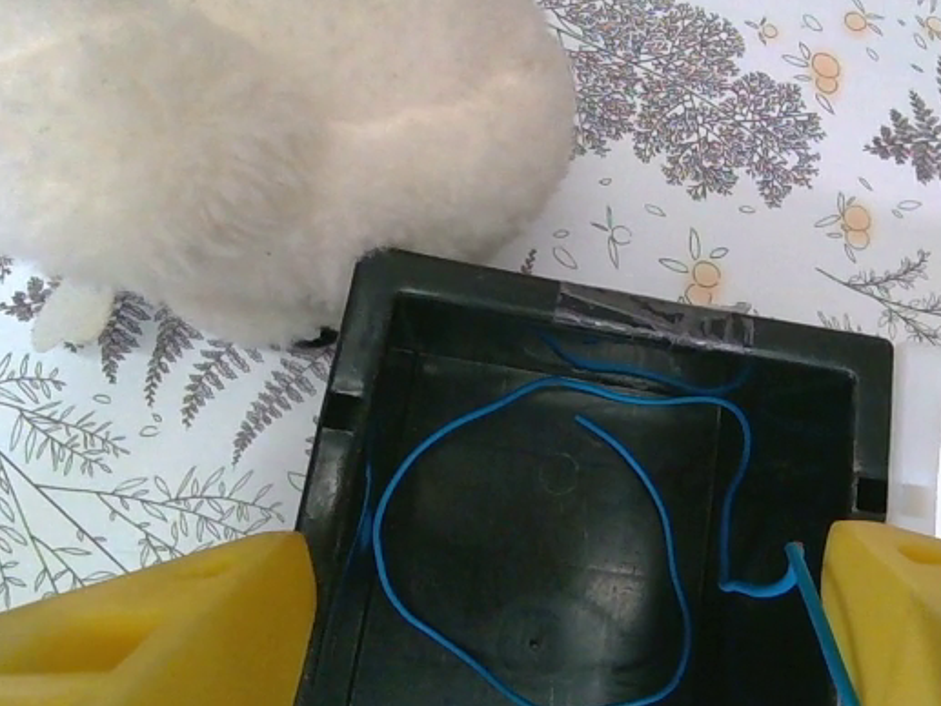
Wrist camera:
Q1. in this photo, which way does the white plush toy seen at column 304, row 79 have to slide to end up at the black bin seen at column 523, row 537: right or left?
A1. right

Q2. To bring the black bin seen at column 523, row 537 over to the white plush toy seen at column 304, row 79, does the robot need to move it down or up in the image?
A2. up

Q3. Which way does the white plush toy seen at column 304, row 79 need to move relative to the camera to reach the black bin seen at column 523, row 537, farther or closer?
A3. farther

